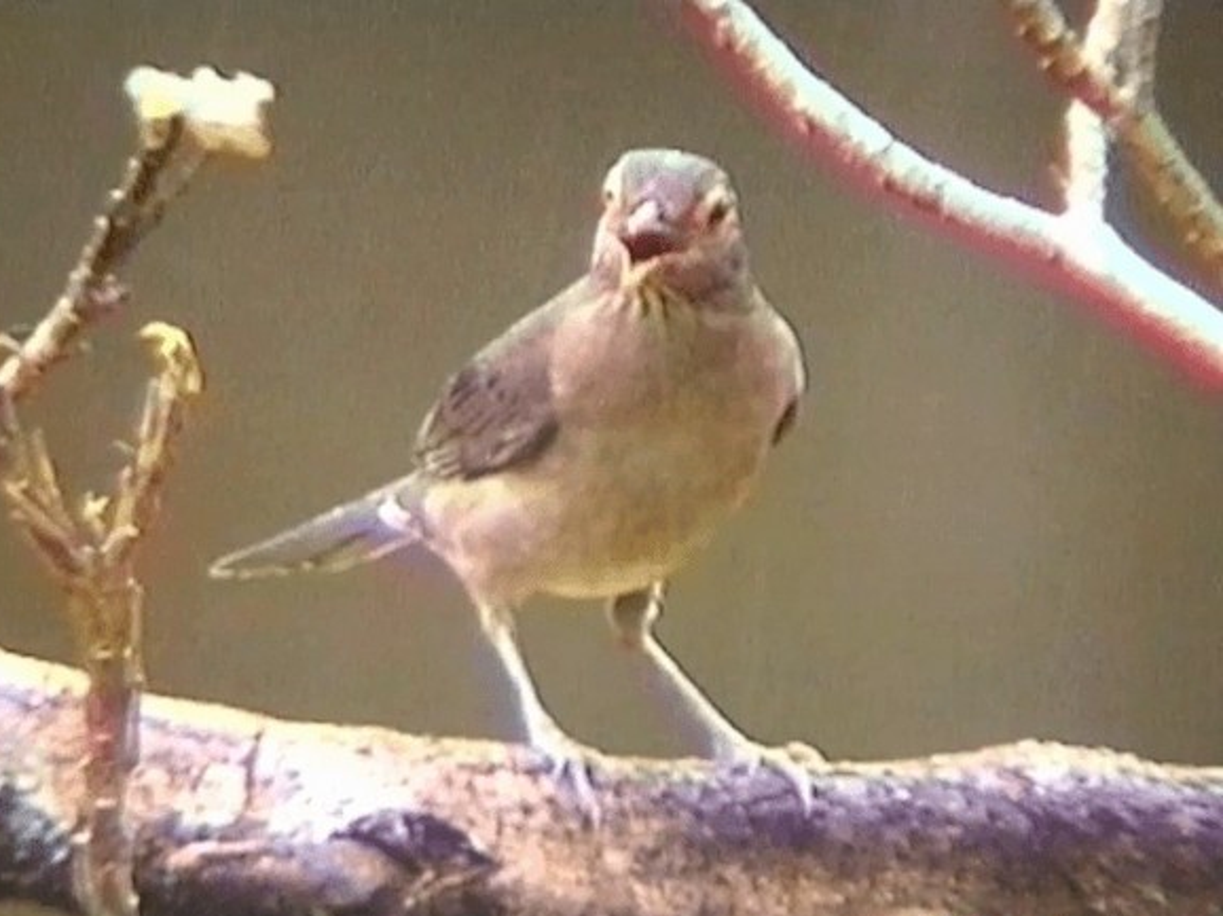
How far from the camera would you say the bird at [591, 441] is, in centimetres?
69.8
